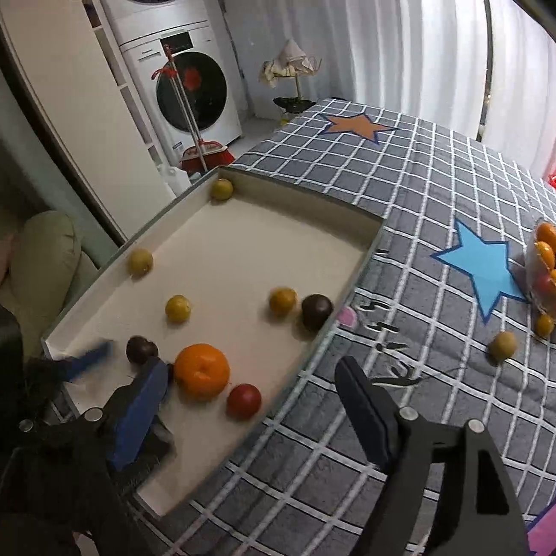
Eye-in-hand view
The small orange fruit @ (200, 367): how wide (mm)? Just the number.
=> 38
